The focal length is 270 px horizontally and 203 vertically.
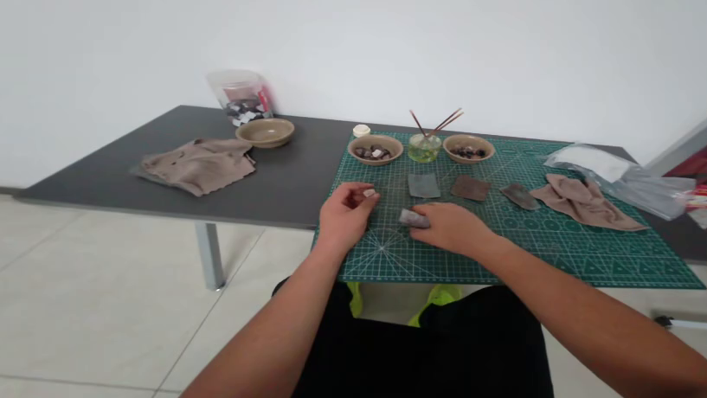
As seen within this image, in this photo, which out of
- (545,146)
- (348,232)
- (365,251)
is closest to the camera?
(348,232)

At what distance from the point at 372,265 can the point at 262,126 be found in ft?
1.485

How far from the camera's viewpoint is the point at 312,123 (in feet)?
2.184

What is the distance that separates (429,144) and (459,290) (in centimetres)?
77.9

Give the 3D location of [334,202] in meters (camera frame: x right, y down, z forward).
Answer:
(-0.024, 0.004, 0.417)

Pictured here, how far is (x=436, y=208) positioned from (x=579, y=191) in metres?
0.318

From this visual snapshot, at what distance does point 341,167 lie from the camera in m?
0.569

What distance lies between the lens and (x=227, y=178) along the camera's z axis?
562mm

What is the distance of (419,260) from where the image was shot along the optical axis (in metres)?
0.430

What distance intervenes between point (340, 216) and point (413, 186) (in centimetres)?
17.3

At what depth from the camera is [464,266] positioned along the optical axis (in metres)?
0.413

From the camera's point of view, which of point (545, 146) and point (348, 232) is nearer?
point (348, 232)

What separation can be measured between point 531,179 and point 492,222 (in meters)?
0.184

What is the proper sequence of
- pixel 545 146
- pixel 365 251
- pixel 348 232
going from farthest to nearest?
pixel 545 146 → pixel 365 251 → pixel 348 232

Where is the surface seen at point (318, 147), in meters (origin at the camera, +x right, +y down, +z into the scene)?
(-0.083, -0.168, 0.667)

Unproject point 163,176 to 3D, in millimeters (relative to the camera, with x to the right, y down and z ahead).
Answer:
(-330, -61, 561)

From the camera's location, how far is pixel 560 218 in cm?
44.3

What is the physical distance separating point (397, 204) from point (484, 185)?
0.189 meters

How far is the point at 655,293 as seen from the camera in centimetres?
98.6

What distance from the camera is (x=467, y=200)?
485 millimetres

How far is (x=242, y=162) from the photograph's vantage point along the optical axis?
0.584 meters

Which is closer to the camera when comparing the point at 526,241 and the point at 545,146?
the point at 526,241
